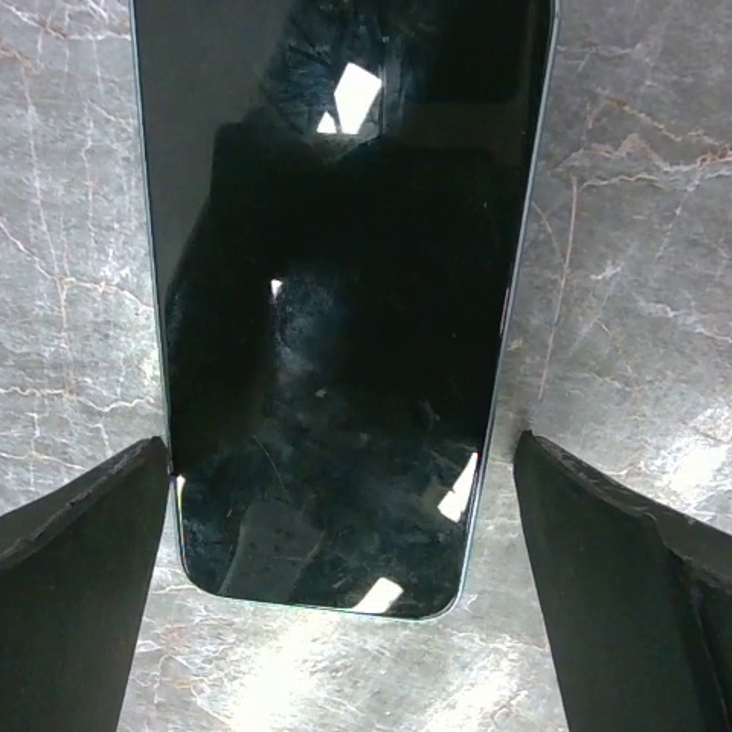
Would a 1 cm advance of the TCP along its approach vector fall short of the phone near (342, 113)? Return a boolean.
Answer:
true
